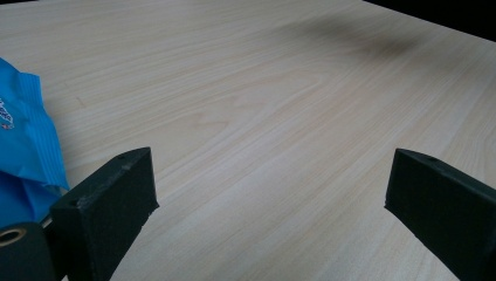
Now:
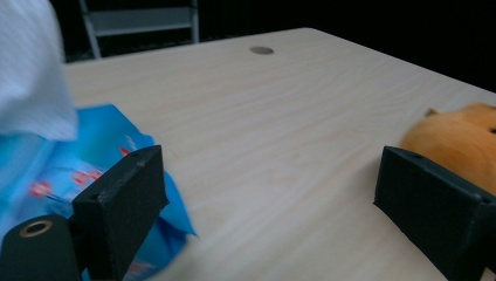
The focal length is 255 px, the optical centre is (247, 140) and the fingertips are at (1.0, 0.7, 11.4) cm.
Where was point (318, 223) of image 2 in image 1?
[248, 168]
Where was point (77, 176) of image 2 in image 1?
out of view
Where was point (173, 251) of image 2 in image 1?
[33, 207]
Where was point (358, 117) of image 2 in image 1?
[315, 57]
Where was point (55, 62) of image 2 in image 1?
out of view
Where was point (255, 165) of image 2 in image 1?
[181, 110]
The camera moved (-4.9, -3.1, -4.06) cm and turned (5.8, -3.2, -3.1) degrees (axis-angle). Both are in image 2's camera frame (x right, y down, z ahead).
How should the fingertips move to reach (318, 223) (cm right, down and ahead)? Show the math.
Match in image 1: (248, 168)
Lens distortion: small
With the camera's turn undone = (248, 168) rotated by (-5.8, 3.2, 3.1) degrees = (260, 195)
Shift in x = 260 - 318 = -58 px
Pixels from centre = 260 - 247 = 13 px
Depth = (focal length * move right - pixels from centre * move ahead) / shift = (255 * (-4.9) - 13 * (-4.06)) / (-58) = (-1249.5 - (-52.78)) / (-58) = -1196.72 / (-58) = 20.6 cm
Right of the camera = (x - centre x) * depth / focal length = (318 - 247) * 20.6 / 255 = 5.7 cm
Down from the camera = (y - centre y) * depth / focal length = (223 - 140) * 20.6 / 255 = 6.7 cm
From the fingertips = (right, down, depth) - fingertips = (5.7, 6.7, 20.6) - (1.0, 0.7, 11.4) = (4.7, 6.0, 9.2) cm
Between the fingers? no
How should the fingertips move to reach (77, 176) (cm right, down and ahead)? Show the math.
Match in image 1: out of view, so can't triangulate
Depth: about 12.4 cm
Right of the camera = (x - centre x) * depth / focal length = (77 - 247) * 12.4 / 255 = -8.3 cm
Down from the camera = (y - centre y) * depth / focal length = (176 - 140) * 12.4 / 255 = 1.8 cm
From the fingertips = (right, down, depth) - fingertips = (-8.3, 1.8, 12.4) - (1.0, 0.7, 11.4) = (-9.3, 1.1, 1.0) cm
Between the fingers? no
